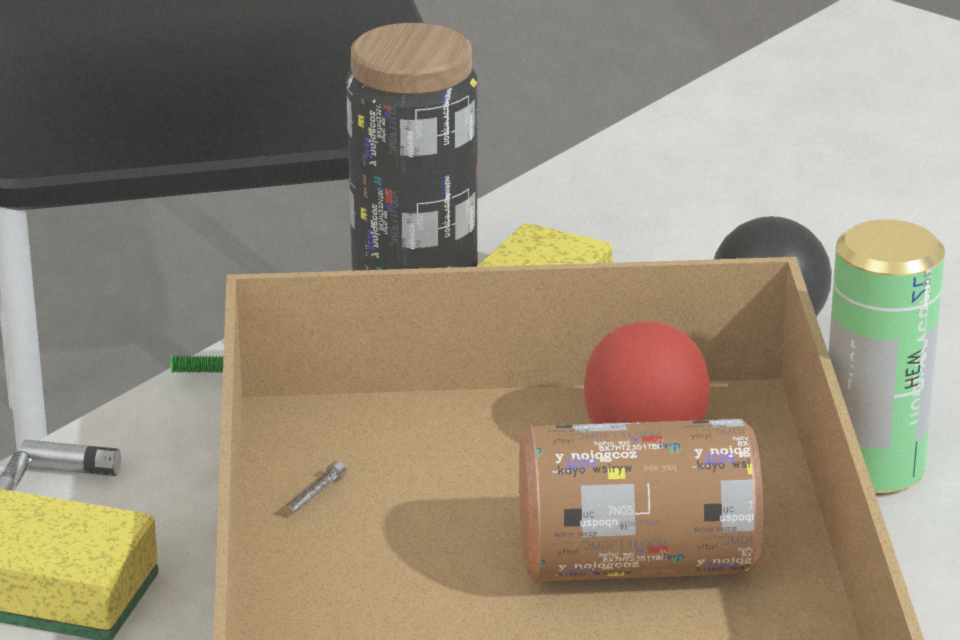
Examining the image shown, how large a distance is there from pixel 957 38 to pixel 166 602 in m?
0.81

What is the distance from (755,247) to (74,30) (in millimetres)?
1264

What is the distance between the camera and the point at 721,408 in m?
1.48

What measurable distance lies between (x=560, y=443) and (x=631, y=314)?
7.22 inches

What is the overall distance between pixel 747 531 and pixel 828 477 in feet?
0.27

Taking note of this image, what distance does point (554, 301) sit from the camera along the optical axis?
4.828 feet

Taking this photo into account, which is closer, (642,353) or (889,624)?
(889,624)

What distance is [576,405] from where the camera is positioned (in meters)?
1.48

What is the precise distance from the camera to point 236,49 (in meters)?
2.60

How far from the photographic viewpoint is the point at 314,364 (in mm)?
1482

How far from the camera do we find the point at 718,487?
1301mm

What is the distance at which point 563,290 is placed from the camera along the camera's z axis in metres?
1.47

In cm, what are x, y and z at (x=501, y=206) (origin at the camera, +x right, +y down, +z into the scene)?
(1.3, -6.9, 168.6)

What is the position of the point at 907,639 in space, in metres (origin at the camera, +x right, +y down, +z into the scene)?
(0.182, 0.136, 1.189)

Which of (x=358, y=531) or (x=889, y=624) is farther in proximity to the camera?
(x=358, y=531)

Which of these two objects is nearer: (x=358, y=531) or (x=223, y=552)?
(x=223, y=552)

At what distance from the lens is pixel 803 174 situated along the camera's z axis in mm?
1722
